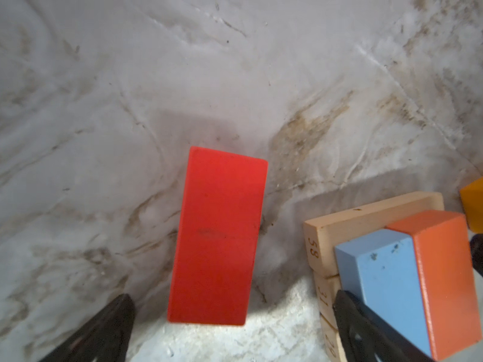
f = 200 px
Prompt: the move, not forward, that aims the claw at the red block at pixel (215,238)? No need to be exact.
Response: 1 centimetre to the left / 4 centimetres up

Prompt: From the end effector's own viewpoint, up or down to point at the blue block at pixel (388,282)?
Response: up

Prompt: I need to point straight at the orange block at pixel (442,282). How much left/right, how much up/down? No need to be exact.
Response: 10 centimetres to the right / 1 centimetre up

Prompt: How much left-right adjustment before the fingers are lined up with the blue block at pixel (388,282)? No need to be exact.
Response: 7 centimetres to the right

